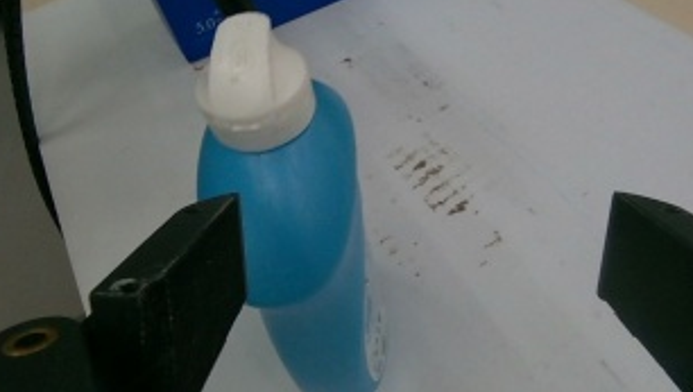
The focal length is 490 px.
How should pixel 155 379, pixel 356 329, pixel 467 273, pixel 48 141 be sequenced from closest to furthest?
pixel 155 379 → pixel 356 329 → pixel 467 273 → pixel 48 141

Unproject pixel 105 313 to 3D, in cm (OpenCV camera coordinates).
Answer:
(-3.2, 1.6, 6.7)

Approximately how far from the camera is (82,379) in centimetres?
5.7

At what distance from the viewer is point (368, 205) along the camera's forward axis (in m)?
0.34

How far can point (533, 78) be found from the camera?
1.274 feet

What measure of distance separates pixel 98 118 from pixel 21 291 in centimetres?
95.6

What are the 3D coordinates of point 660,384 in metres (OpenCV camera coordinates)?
(0.164, 0.098, 0.246)

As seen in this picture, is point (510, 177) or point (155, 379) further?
point (510, 177)

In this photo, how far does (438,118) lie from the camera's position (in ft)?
1.24

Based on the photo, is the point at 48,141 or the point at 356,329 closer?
the point at 356,329

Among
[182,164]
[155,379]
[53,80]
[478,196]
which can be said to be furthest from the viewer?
[53,80]

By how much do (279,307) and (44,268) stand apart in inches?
49.47

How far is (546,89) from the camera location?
37.9 cm

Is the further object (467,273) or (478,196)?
(478,196)

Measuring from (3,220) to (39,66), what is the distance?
101.0cm

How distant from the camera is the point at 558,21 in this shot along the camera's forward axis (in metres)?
0.42

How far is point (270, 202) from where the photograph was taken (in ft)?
0.46

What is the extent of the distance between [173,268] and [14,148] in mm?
1654

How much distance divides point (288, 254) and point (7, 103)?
5.862 ft

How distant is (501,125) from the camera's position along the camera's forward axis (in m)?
0.36

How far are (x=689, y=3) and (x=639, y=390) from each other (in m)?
0.38

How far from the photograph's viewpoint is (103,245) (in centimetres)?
35.1

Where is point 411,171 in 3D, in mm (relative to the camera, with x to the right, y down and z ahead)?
(47, -18, 351)
